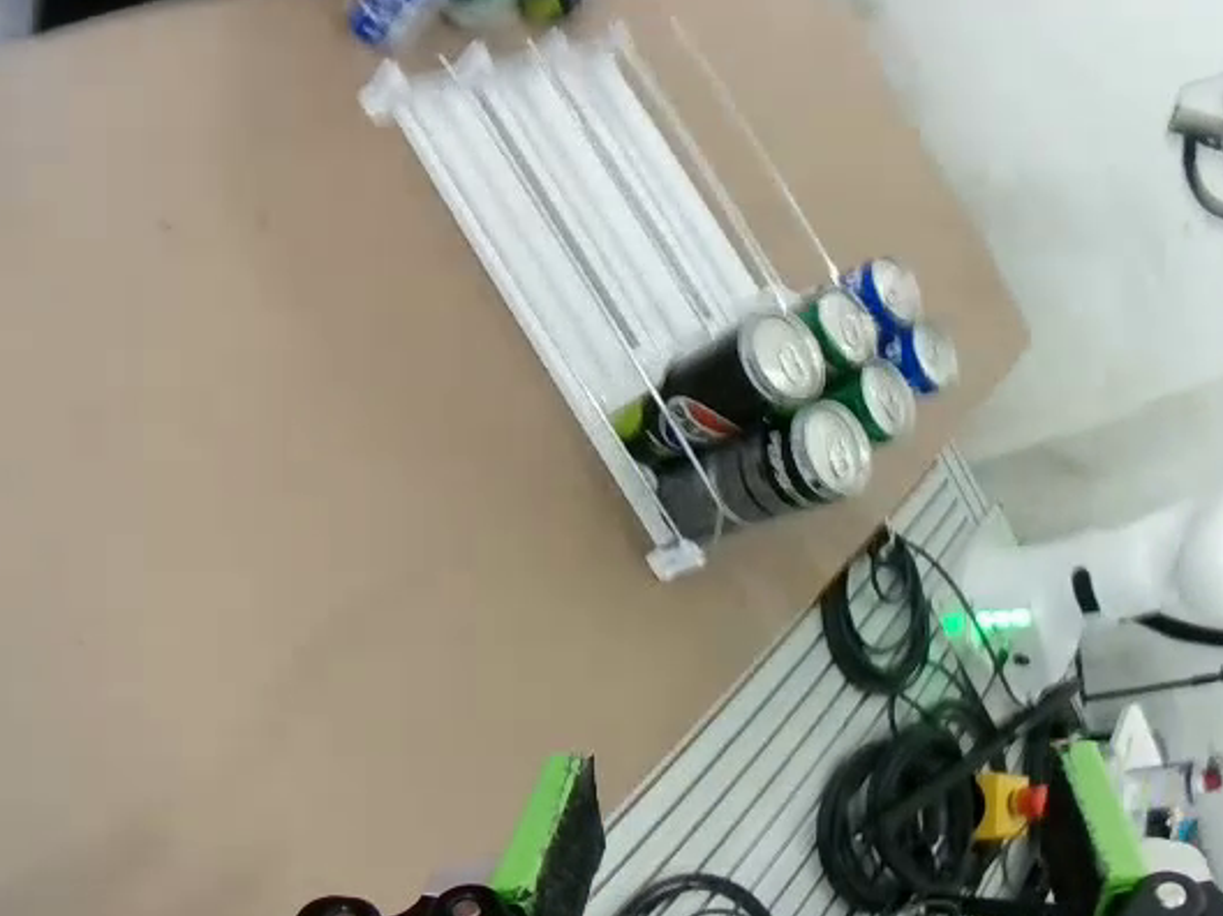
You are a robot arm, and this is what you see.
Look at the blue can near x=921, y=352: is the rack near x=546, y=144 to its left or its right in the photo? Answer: left
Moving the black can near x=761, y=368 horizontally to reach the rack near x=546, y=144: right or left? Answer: left
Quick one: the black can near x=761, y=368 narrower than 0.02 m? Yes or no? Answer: no
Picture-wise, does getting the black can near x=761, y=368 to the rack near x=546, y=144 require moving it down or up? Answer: up
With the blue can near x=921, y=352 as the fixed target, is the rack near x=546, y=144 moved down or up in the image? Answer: down
